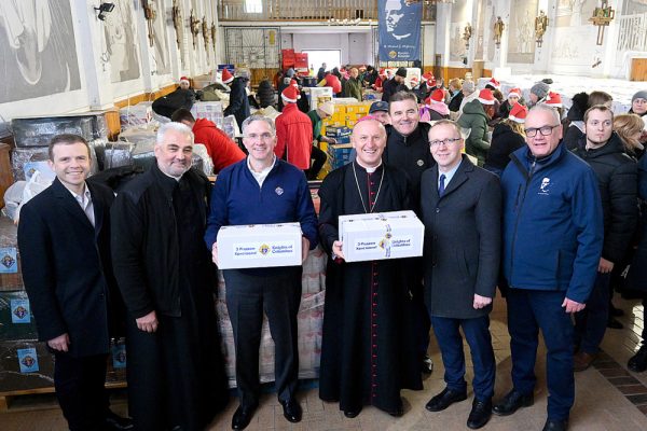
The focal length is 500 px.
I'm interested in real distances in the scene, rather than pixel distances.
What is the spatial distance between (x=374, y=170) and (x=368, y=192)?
0.13 m

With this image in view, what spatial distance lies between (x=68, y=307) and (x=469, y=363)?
277cm

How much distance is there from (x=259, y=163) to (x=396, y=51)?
54.8ft

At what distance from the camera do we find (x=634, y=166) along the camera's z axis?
125 inches

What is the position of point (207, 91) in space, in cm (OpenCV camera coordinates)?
(-190, -205, 824)

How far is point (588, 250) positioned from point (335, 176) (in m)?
1.41

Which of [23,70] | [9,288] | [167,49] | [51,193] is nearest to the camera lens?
[51,193]

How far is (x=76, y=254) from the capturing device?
2646 millimetres

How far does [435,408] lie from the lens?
3.21 m

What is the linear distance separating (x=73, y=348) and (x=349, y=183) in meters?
1.77

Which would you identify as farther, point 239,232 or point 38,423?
point 38,423

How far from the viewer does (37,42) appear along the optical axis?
511cm

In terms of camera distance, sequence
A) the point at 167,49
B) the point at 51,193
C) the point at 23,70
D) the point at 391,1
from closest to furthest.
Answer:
the point at 51,193 < the point at 23,70 < the point at 167,49 < the point at 391,1

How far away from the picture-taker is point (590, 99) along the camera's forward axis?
4758mm

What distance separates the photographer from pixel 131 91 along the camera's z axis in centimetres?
867

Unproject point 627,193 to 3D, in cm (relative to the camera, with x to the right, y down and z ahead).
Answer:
(190, -14, 315)

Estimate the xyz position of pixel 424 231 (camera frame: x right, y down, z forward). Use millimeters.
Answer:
(561, 87, 2791)

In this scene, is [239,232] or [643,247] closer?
[239,232]

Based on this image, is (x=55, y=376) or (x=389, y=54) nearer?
(x=55, y=376)

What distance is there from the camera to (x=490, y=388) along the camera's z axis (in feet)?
10.1

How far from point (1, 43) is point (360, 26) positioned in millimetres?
22300

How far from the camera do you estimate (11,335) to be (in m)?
3.17

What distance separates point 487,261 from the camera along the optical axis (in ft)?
8.89
